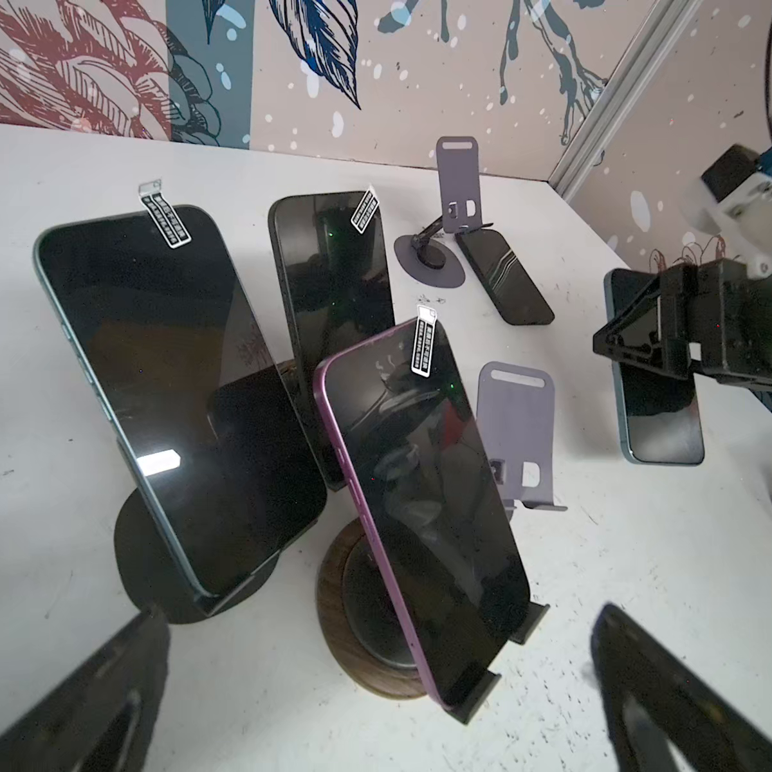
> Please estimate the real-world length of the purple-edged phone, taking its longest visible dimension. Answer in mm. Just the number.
145
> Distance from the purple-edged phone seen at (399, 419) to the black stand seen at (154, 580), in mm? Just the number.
150
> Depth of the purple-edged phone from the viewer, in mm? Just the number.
178
